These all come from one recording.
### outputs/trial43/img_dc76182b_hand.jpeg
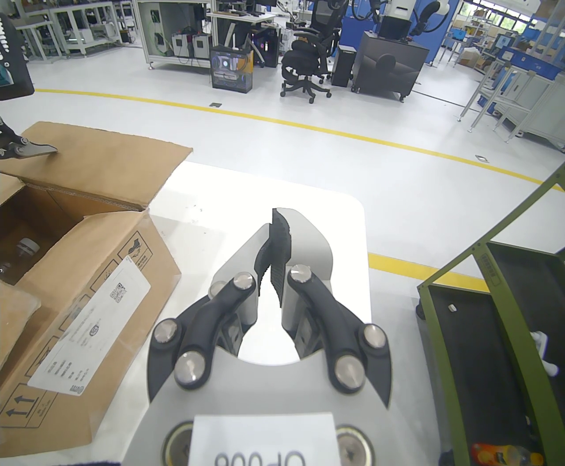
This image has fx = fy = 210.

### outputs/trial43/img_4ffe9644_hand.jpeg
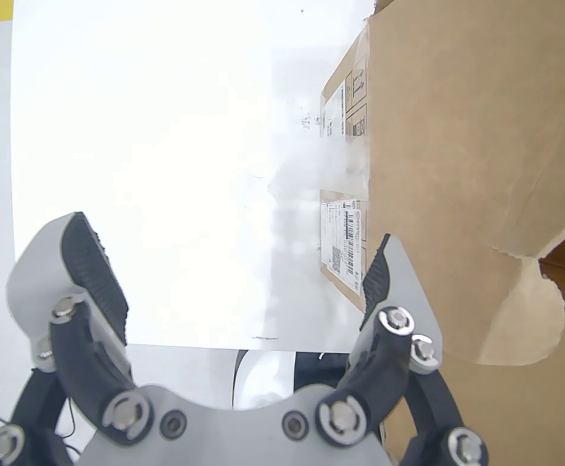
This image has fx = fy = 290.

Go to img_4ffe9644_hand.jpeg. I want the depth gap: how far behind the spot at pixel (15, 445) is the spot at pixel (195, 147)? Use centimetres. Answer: It's 31 cm farther away.
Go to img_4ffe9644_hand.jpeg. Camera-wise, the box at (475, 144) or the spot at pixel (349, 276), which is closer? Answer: The box at (475, 144) is nearer.
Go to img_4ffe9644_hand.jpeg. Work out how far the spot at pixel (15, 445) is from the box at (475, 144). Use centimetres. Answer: 21 cm or so.
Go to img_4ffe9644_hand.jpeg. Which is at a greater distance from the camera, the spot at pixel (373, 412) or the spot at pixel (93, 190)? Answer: My answer is the spot at pixel (93, 190).
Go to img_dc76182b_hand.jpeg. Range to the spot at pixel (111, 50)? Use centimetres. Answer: Around 350 cm.
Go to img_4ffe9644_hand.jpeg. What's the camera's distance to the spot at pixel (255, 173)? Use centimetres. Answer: It's 38 cm away.
